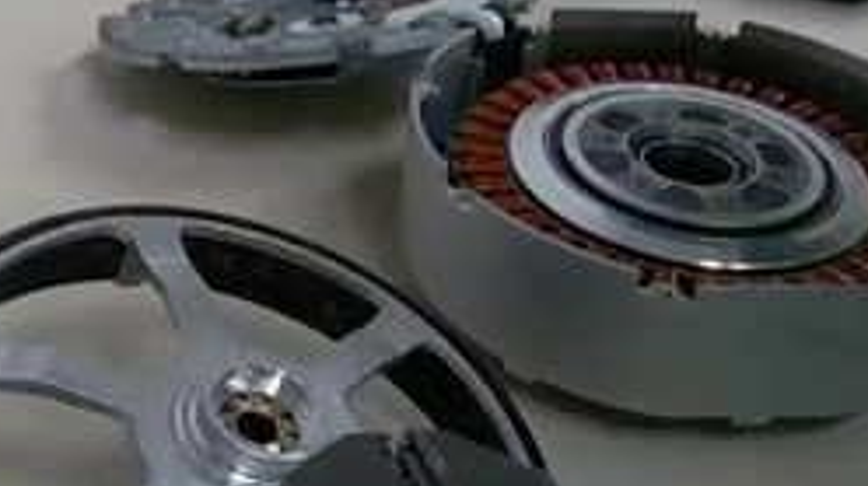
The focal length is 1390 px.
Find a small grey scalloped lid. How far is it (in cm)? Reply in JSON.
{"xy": [309, 15], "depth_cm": 24.9}
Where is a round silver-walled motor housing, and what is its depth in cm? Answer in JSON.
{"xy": [691, 204], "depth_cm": 20.0}
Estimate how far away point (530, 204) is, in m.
0.200
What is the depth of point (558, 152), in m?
0.209
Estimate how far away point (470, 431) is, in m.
0.163
